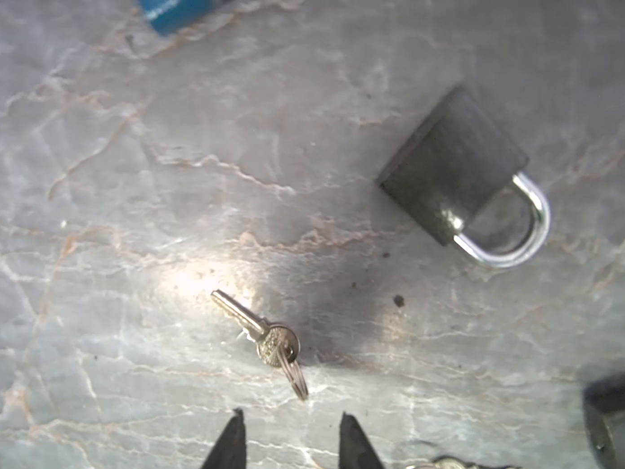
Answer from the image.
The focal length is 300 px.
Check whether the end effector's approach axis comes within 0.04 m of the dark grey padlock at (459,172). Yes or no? no
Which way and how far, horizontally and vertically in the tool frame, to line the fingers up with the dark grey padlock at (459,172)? You'd move 48 mm to the right and 70 mm up.
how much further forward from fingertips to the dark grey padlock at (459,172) Close to 24 mm.
